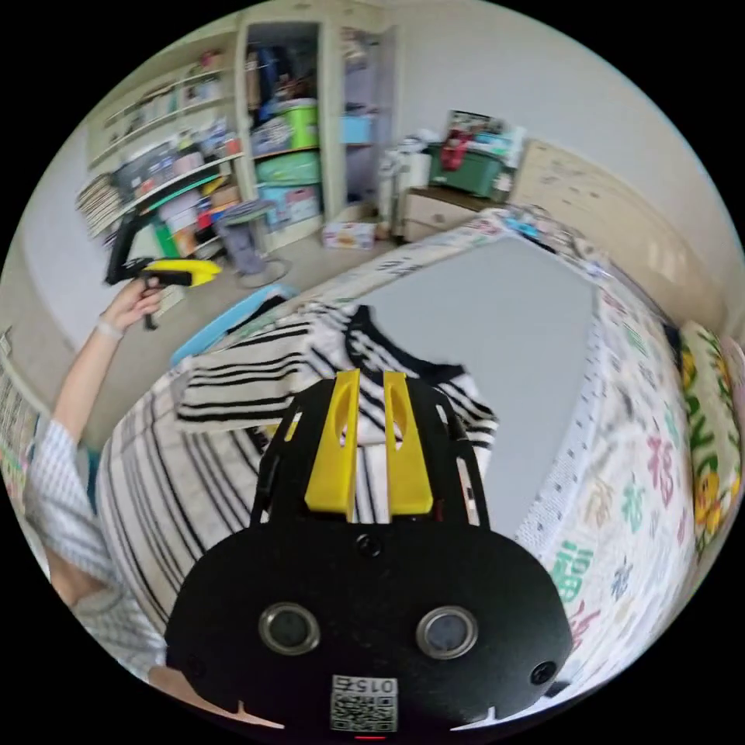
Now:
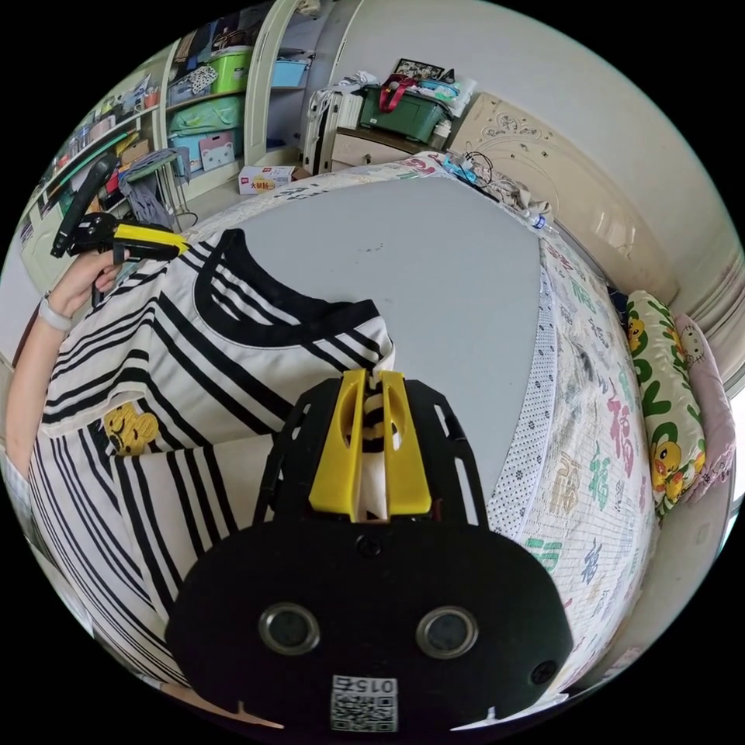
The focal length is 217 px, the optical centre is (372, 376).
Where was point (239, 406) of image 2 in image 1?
[385, 424]
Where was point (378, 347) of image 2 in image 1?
[467, 395]
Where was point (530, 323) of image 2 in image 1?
[576, 373]
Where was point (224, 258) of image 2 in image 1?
[362, 327]
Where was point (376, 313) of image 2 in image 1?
[464, 372]
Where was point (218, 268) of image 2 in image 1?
[356, 333]
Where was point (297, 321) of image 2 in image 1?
[417, 376]
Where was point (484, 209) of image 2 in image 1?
[545, 264]
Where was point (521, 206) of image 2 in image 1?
[578, 255]
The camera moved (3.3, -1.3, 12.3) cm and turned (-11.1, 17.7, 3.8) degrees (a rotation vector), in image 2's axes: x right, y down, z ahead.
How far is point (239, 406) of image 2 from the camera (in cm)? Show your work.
Same point in image 1: (385, 424)
Lens distortion: too large to triangulate
Estimated depth ~ 14.2 cm
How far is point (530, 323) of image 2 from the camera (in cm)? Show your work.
Same point in image 1: (576, 373)
Lens distortion: too large to triangulate
Estimated depth ~ 28.7 cm
